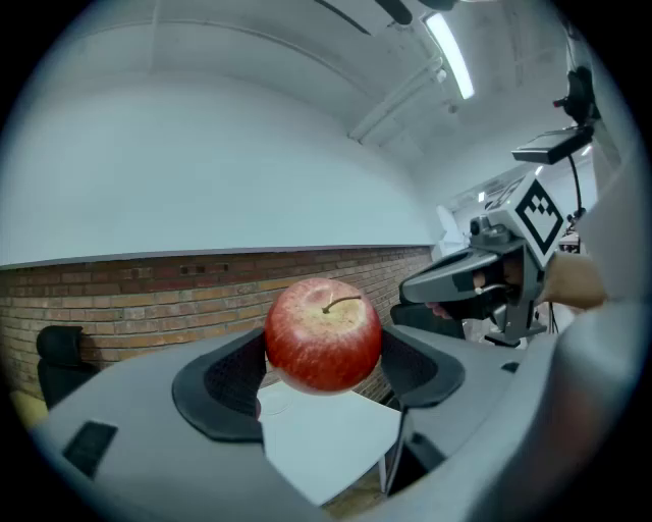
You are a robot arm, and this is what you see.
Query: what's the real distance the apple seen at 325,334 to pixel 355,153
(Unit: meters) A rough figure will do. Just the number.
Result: 1.8
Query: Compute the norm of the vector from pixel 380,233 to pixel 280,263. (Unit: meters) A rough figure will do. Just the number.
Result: 0.9
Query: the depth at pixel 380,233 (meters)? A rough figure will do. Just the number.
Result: 1.3
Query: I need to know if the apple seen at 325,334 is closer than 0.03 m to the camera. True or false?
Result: False
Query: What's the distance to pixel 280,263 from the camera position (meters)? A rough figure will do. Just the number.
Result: 0.8
